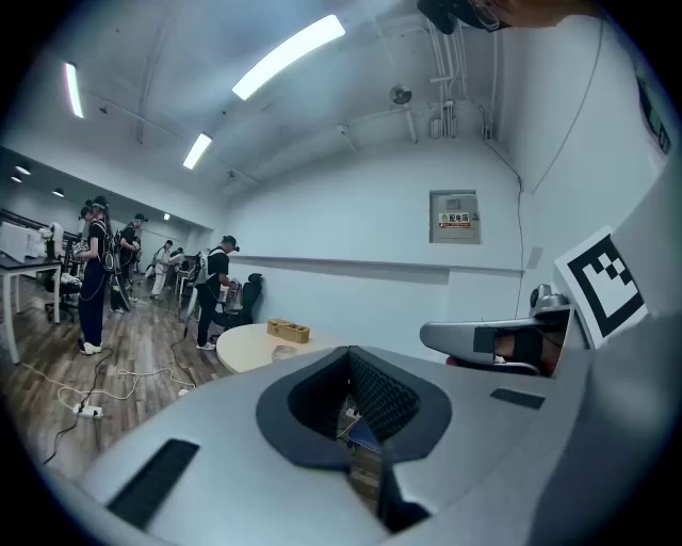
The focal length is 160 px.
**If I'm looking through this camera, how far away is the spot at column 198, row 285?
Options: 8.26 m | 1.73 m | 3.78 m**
1.73 m

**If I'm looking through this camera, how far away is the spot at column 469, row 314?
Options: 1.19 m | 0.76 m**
1.19 m

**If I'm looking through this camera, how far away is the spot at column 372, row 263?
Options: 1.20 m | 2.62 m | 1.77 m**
1.77 m

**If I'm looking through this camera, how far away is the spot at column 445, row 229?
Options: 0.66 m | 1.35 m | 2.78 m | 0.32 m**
1.35 m

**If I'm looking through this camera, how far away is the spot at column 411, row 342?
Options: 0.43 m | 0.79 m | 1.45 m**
1.45 m

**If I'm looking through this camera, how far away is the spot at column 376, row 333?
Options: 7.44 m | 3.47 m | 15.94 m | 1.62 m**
1.62 m

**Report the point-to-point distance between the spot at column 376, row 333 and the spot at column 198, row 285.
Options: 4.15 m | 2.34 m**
2.34 m

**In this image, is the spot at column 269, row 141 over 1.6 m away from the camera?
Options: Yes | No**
Yes

